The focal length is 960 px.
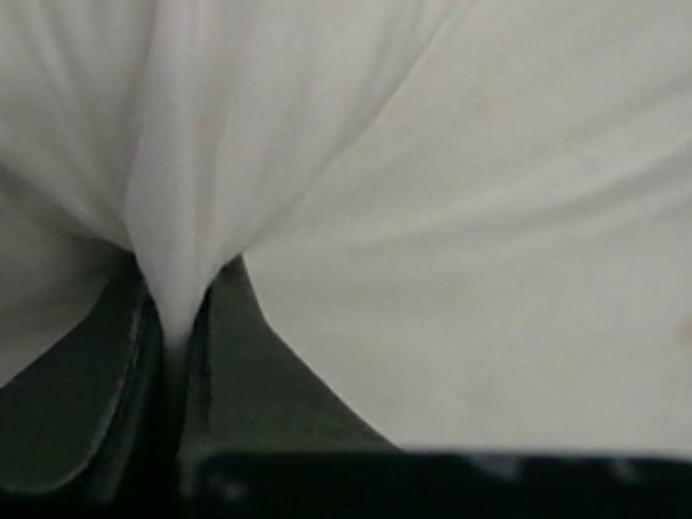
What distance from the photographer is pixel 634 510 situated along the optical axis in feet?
0.112

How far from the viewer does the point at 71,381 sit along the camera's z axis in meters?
0.090

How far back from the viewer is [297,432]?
3.12 inches

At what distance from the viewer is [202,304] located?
11.5 centimetres

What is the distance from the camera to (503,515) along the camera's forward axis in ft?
0.110
